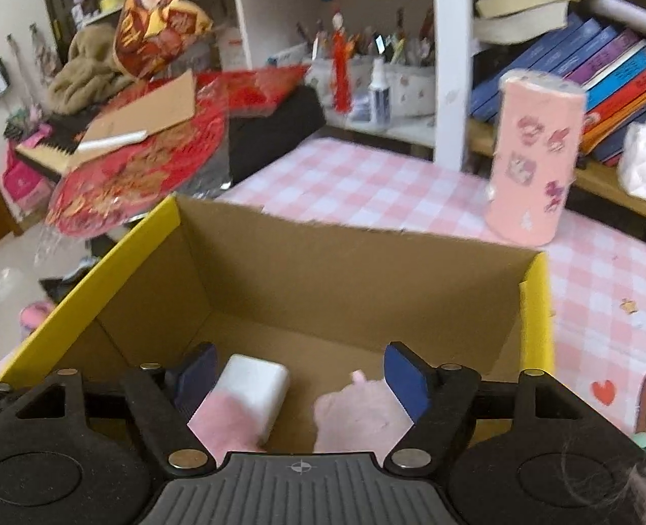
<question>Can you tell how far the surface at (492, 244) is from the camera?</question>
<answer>roughly 18.1 cm</answer>
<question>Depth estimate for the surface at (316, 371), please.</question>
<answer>roughly 26.6 cm</answer>
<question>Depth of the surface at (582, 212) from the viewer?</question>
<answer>roughly 40.2 cm</answer>
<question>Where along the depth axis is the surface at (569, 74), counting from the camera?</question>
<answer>roughly 36.5 cm</answer>
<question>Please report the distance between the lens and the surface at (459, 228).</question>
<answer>roughly 37.8 cm</answer>
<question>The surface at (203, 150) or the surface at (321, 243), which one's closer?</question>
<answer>the surface at (321, 243)</answer>
